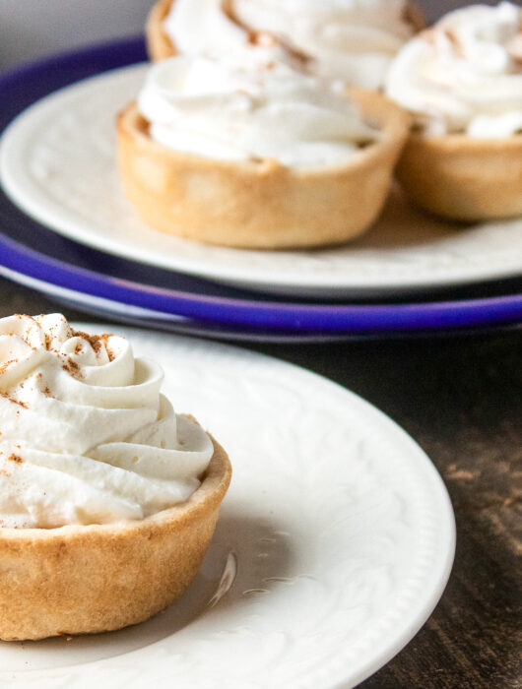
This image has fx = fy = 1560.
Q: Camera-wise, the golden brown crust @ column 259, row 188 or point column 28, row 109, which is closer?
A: the golden brown crust @ column 259, row 188
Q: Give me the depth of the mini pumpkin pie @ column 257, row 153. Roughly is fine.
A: 396 mm
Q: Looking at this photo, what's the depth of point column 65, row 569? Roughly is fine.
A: 280 mm
